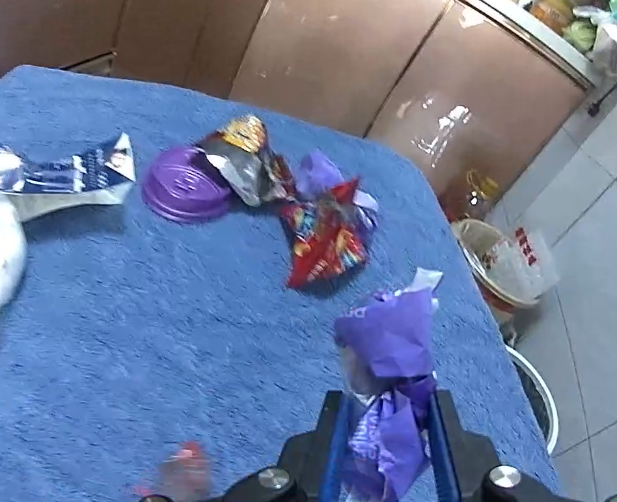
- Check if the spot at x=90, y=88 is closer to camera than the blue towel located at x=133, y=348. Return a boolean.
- False
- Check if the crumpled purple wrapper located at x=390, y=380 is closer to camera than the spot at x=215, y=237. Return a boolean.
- True
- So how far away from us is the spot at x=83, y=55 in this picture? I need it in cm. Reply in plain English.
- The estimated depth of the spot at x=83, y=55 from the camera is 50.8 centimeters.
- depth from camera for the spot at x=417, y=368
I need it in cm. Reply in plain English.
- The spot at x=417, y=368 appears at a camera distance of 11.0 centimeters.
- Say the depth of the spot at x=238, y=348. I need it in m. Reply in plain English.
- Along the camera's viewing axis, the spot at x=238, y=348 is 0.246 meters out.
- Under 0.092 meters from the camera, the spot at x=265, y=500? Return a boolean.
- True
